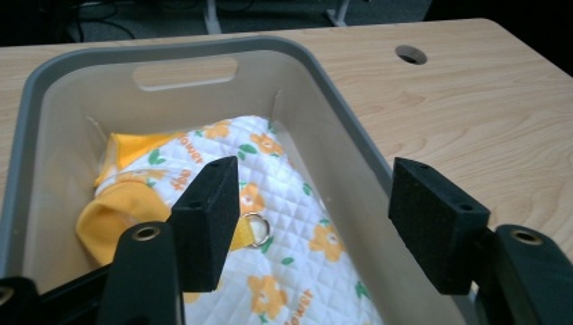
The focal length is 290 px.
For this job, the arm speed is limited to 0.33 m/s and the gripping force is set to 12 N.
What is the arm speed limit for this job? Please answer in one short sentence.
The arm speed limit is 0.33 m/s.

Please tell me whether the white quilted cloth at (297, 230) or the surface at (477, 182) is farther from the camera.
The surface at (477, 182)

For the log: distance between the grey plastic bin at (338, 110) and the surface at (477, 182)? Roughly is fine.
~19 cm

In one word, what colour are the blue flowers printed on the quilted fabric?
Orange.

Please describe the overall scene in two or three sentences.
A plastic container with a darker rim and a handle opening stands on a light wood-grain table. Inside it lies a quilted fabric item with a floral print, yellow-orange parts and a metal ring. Two black gripper fingers extend into the view from the lower edge of the photo.

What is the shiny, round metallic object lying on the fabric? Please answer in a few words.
A metal ring.

